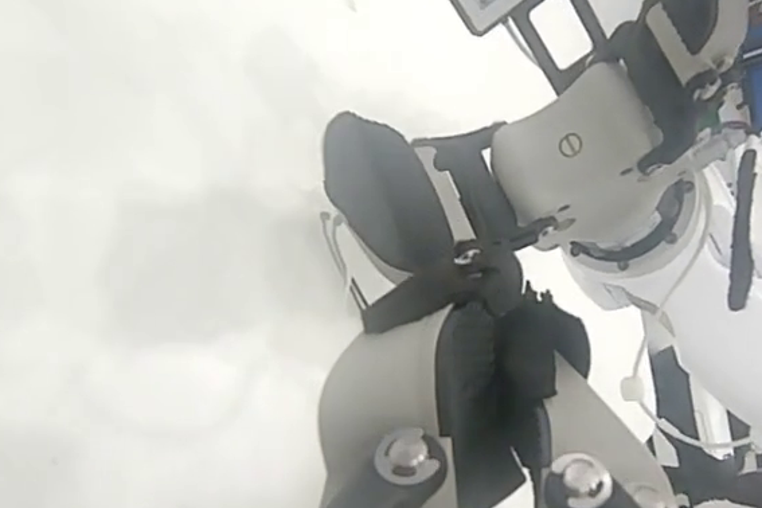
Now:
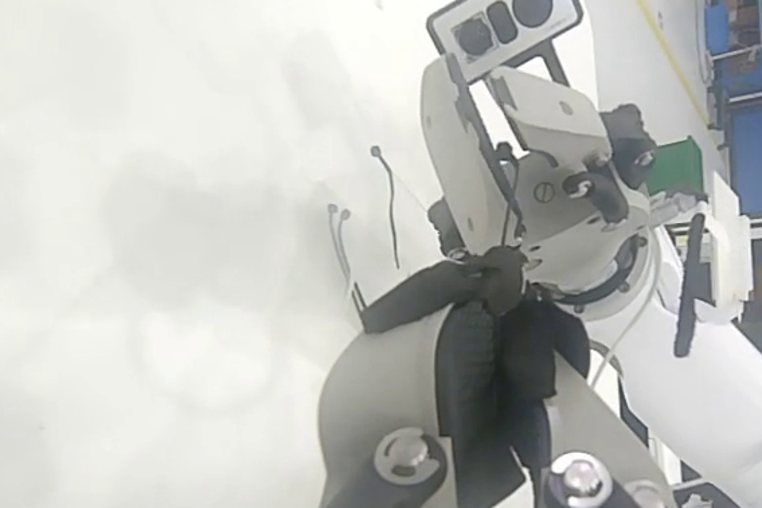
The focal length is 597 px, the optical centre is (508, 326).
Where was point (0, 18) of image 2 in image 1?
out of view
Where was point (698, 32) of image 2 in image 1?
out of view
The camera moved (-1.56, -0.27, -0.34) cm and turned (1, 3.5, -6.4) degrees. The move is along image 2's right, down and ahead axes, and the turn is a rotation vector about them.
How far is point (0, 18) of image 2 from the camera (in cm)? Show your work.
Same point in image 1: out of view, so can't triangulate
Estimated depth ≈ 19.4 cm
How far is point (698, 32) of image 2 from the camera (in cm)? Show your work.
Same point in image 1: out of view, so can't triangulate
Estimated depth ≈ 590.5 cm
